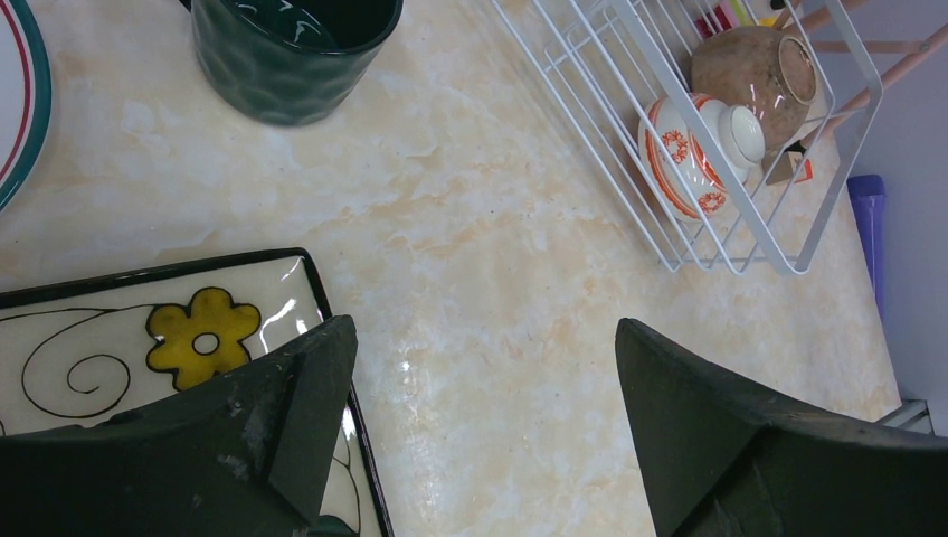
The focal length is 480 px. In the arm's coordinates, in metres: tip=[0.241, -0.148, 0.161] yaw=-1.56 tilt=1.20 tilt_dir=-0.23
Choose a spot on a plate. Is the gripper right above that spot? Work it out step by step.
Plate: pixel (221, 308)
Going straight down, the gripper lands at: (346, 361)
Offset right in the image ~ -0.067 m
Offset up in the image ~ 0.021 m
Image right, in the arm's axes = (cos(yaw), sin(yaw)) = (cos(-1.56), sin(-1.56)) = (0.011, -1.000)
Image up, in the arm's axes = (-sin(yaw), cos(yaw)) = (1.000, 0.011)
Move = offset right * image right + offset up * image up = -0.067 * (0.011, -1.000) + 0.021 * (1.000, 0.011) = (0.020, 0.067) m
Target = tip + move = (0.241, -0.148) + (0.020, 0.067) = (0.261, -0.081) m
Distance to move = sqrt(0.020**2 + 0.067**2) = 0.070 m
Lined up (within 0.02 m)? 0.070 >= 0.02, so no
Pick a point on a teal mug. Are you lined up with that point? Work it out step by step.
Teal mug: pixel (287, 50)
Going straight down, the gripper lands at: (346, 361)
Offset right in the image ~ -0.059 m
Offset up in the image ~ 0.119 m
Image right, in the arm's axes = (cos(yaw), sin(yaw)) = (cos(-1.56), sin(-1.56)) = (0.011, -1.000)
Image up, in the arm's axes = (-sin(yaw), cos(yaw)) = (1.000, 0.011)
Move = offset right * image right + offset up * image up = -0.059 * (0.011, -1.000) + 0.119 * (1.000, 0.011) = (0.118, 0.060) m
Target = tip + move = (0.241, -0.148) + (0.118, 0.060) = (0.359, -0.088) m
Distance to move = sqrt(0.118**2 + 0.060**2) = 0.132 m
Lined up (within 0.02 m)? 0.132 >= 0.02, so no
